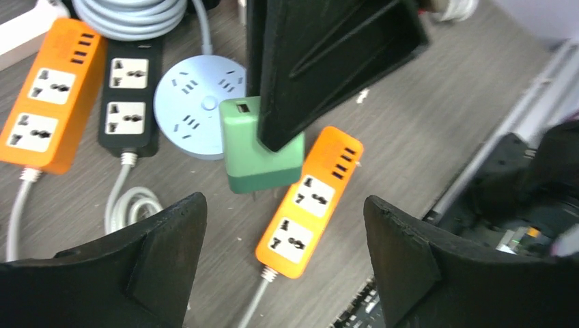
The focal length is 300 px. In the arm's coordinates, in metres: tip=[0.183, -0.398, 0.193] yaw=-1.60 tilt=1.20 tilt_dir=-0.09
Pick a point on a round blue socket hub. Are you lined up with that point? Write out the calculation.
Round blue socket hub: pixel (197, 102)
Where the gripper would land if it went straight down: (259, 233)
Error right in the image ~ -0.071 m
Error up in the image ~ 0.125 m
Image right, in the arm's axes = (cos(yaw), sin(yaw)) = (cos(-1.60), sin(-1.60)) = (-0.029, -1.000)
Image up, in the arm's axes = (-sin(yaw), cos(yaw)) = (1.000, -0.029)
Move = error right * image right + error up * image up = -0.071 * (-0.029, -1.000) + 0.125 * (1.000, -0.029) = (0.127, 0.067) m
New position = tip + move = (0.183, -0.398) + (0.127, 0.067) = (0.310, -0.331) m
Distance to move = sqrt(0.127**2 + 0.067**2) = 0.144 m
Lined up (within 0.02 m)? 0.144 >= 0.02, so no
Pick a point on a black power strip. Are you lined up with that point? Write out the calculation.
Black power strip: pixel (128, 96)
Where the gripper would land if it went straight down: (259, 233)
Error right in the image ~ -0.138 m
Error up in the image ~ 0.128 m
Image right, in the arm's axes = (cos(yaw), sin(yaw)) = (cos(-1.60), sin(-1.60)) = (-0.029, -1.000)
Image up, in the arm's axes = (-sin(yaw), cos(yaw)) = (1.000, -0.029)
Move = error right * image right + error up * image up = -0.138 * (-0.029, -1.000) + 0.128 * (1.000, -0.029) = (0.132, 0.134) m
New position = tip + move = (0.183, -0.398) + (0.132, 0.134) = (0.315, -0.264) m
Distance to move = sqrt(0.132**2 + 0.134**2) = 0.188 m
Lined up (within 0.02 m)? 0.188 >= 0.02, so no
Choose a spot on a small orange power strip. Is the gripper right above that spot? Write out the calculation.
Small orange power strip: pixel (307, 206)
Where the gripper would land if it went straight down: (259, 233)
Error right in the image ~ 0.044 m
Error up in the image ~ 0.024 m
Image right, in the arm's axes = (cos(yaw), sin(yaw)) = (cos(-1.60), sin(-1.60)) = (-0.029, -1.000)
Image up, in the arm's axes = (-sin(yaw), cos(yaw)) = (1.000, -0.029)
Move = error right * image right + error up * image up = 0.044 * (-0.029, -1.000) + 0.024 * (1.000, -0.029) = (0.023, -0.045) m
New position = tip + move = (0.183, -0.398) + (0.023, -0.045) = (0.206, -0.443) m
Distance to move = sqrt(0.023**2 + (-0.045)**2) = 0.051 m
Lined up (within 0.02 m)? 0.051 >= 0.02, so no
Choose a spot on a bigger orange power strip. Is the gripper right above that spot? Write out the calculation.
Bigger orange power strip: pixel (47, 102)
Where the gripper would land if it went straight down: (259, 233)
Error right in the image ~ -0.209 m
Error up in the image ~ 0.114 m
Image right, in the arm's axes = (cos(yaw), sin(yaw)) = (cos(-1.60), sin(-1.60)) = (-0.029, -1.000)
Image up, in the arm's axes = (-sin(yaw), cos(yaw)) = (1.000, -0.029)
Move = error right * image right + error up * image up = -0.209 * (-0.029, -1.000) + 0.114 * (1.000, -0.029) = (0.120, 0.206) m
New position = tip + move = (0.183, -0.398) + (0.120, 0.206) = (0.303, -0.192) m
Distance to move = sqrt(0.120**2 + 0.206**2) = 0.238 m
Lined up (within 0.02 m)? 0.238 >= 0.02, so no
